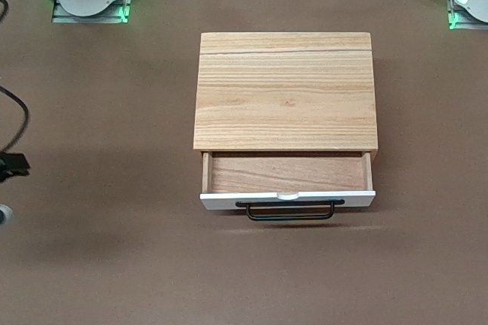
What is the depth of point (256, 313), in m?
1.029
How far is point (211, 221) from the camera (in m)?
1.096
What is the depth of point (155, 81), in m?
1.213
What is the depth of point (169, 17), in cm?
127.0
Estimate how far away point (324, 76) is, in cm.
96.6
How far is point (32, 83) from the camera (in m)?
1.214
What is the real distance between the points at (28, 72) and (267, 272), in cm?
78.1
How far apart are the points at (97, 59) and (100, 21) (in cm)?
12.1
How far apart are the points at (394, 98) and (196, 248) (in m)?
0.593
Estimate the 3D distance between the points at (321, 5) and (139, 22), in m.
0.474
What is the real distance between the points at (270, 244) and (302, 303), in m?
0.145
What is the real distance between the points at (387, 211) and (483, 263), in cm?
23.1
